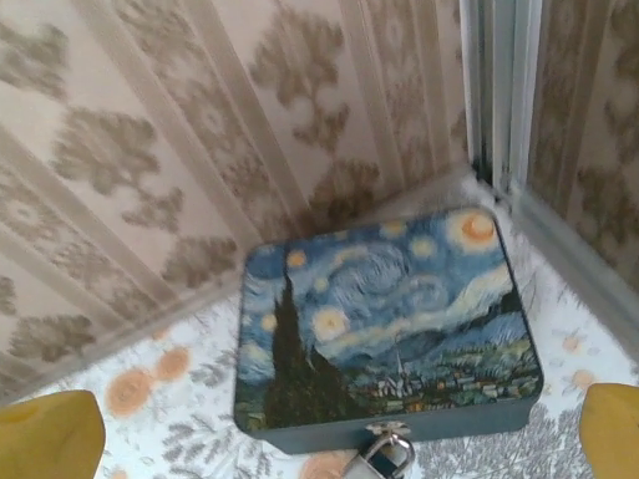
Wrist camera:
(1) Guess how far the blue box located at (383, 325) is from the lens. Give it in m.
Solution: 0.288 m.
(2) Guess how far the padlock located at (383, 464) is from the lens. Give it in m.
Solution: 0.287 m.
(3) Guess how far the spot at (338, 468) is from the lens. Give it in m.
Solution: 0.324 m.
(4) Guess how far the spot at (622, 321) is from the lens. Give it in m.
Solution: 0.329 m.
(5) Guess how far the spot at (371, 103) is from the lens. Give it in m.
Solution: 0.369 m.
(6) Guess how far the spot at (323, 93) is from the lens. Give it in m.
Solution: 0.347 m.
